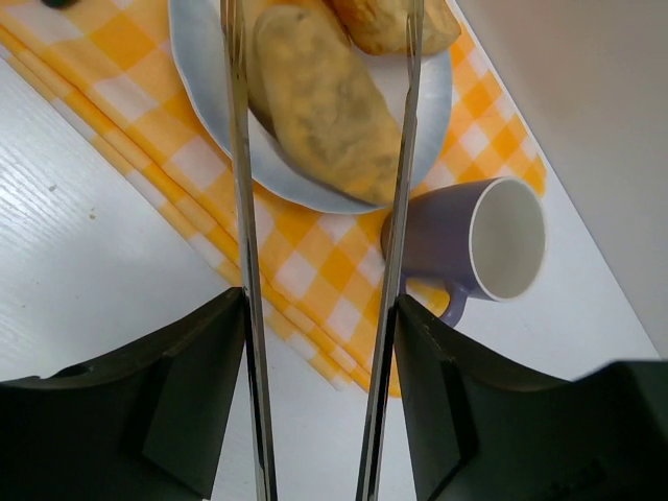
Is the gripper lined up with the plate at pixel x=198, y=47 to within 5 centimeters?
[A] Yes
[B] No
[B] No
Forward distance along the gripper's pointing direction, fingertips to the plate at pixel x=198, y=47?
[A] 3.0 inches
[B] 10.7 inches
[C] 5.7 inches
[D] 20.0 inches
[C] 5.7 inches
